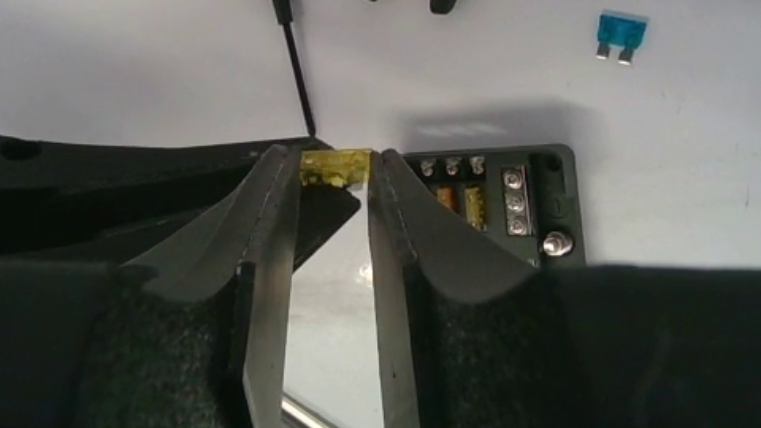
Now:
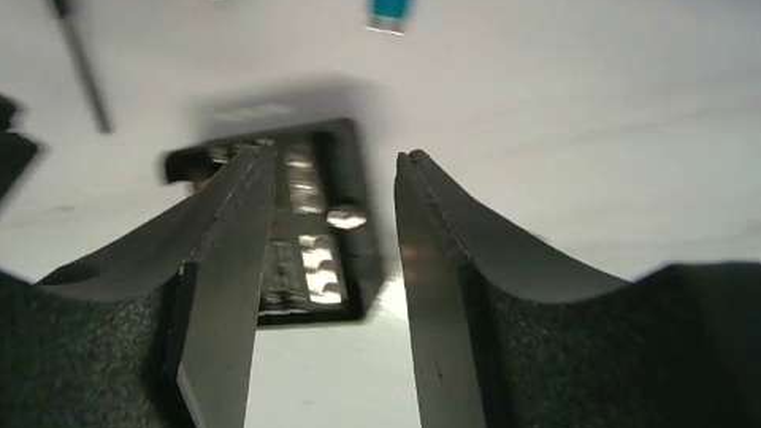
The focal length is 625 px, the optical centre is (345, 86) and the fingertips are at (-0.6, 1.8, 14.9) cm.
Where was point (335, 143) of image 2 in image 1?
[555, 168]
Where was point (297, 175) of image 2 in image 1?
[511, 195]
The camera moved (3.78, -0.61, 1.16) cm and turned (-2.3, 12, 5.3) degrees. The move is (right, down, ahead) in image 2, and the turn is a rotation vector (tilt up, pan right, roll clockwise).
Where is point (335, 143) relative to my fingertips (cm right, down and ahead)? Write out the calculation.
Same point in image 1: (555, 168)
Lens distortion: small
Without the rotation = (555, 168) rotated by (2.3, -12, -5.3) degrees = (422, 126)
Parallax in x = 422 - 335 = 87 px
Pixels from centre = 422 - 345 = 77 px
Depth = (focal length * move right - pixels from centre * move ahead) / parallax = (625 * 3.78 - 77 * 1.16) / 87 = (2362.5 - 89.32) / 87 = 2273.18 / 87 = 26.1 cm
Right of the camera = (x - centre x) * depth / focal length = (335 - 345) * 26.1 / 625 = -0.4 cm
Down from the camera = (y - centre y) * depth / focal length = (143 - 86) * 26.1 / 625 = 2.4 cm
Offset = (right, down, depth) - fingertips = (-0.4, 2.4, 26.1) - (-0.6, 1.8, 14.9) = (0.2, 0.6, 11.2) cm
Between the fingers? no
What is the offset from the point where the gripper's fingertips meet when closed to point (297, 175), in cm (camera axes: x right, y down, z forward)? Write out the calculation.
Same point in image 1: (511, 195)
Lens distortion: small
Without the rotation = (511, 195) rotated by (2.3, -12, -5.3) degrees = (384, 157)
Parallax in x = 384 - 297 = 87 px
Pixels from centre = 384 - 345 = 39 px
Depth = (focal length * move right - pixels from centre * move ahead) / parallax = (625 * 3.78 - 39 * 1.16) / 87 = (2362.5 - 45.24) / 87 = 2317.26 / 87 = 26.6 cm
Right of the camera = (x - centre x) * depth / focal length = (297 - 345) * 26.6 / 625 = -2.0 cm
Down from the camera = (y - centre y) * depth / focal length = (175 - 86) * 26.6 / 625 = 3.8 cm
Offset = (right, down, depth) - fingertips = (-2.0, 3.8, 26.6) - (-0.6, 1.8, 14.9) = (-1.4, 2.0, 11.7) cm
Between the fingers? no
